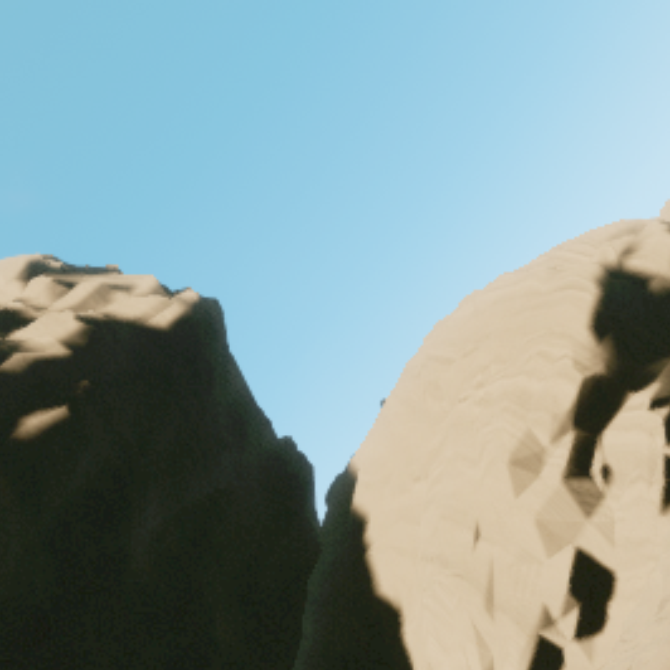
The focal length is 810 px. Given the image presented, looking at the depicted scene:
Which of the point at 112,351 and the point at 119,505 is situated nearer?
the point at 119,505

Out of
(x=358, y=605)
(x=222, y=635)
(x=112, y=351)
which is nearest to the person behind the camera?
(x=358, y=605)

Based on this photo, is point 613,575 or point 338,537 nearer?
point 613,575

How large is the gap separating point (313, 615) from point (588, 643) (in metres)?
9.58

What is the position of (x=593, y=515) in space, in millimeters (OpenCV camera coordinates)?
(6038, 4210, 19579)

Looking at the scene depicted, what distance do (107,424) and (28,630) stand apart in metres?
8.22

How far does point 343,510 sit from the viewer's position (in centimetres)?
2815

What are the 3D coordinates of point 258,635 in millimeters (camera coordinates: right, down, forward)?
(-2783, 10527, 28948)

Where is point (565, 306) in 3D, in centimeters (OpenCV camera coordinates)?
(640, -85, 2287)

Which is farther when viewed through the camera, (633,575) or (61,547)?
(61,547)

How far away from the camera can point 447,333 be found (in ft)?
89.6

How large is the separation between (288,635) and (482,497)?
11.9 meters

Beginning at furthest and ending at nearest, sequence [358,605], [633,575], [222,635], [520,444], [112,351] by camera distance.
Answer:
[112,351] → [222,635] → [358,605] → [520,444] → [633,575]

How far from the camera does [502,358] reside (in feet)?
77.2

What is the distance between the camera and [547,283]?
25.2 metres

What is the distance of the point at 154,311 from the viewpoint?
38151mm

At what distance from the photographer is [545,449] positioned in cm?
2046

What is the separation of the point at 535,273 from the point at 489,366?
403cm

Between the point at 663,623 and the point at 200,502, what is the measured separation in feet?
67.4

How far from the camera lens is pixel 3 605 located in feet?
79.6

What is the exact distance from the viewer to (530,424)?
819 inches

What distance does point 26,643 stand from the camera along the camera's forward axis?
75.7ft

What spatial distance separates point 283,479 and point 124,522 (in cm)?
932
